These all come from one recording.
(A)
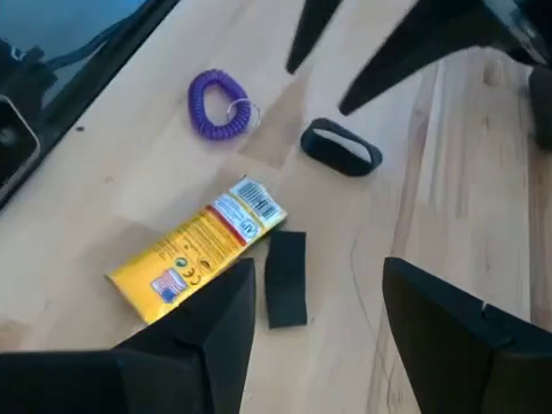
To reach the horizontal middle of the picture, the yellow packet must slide right.
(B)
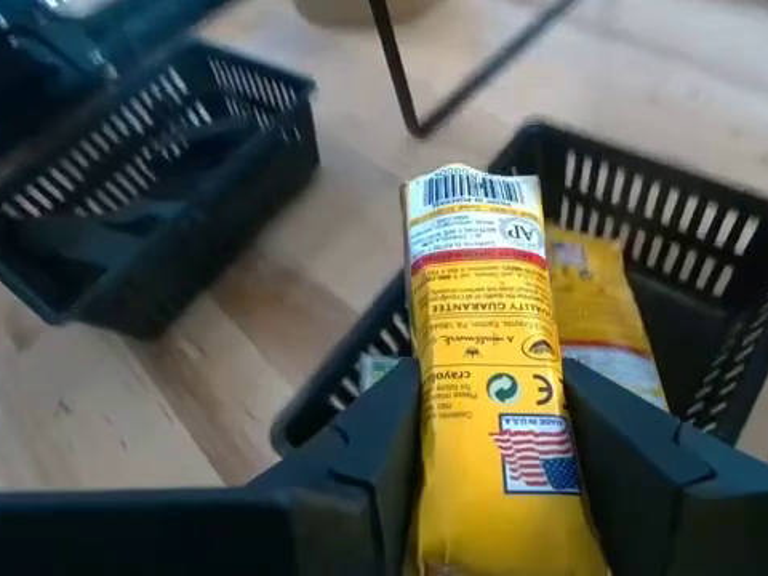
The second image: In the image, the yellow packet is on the right.
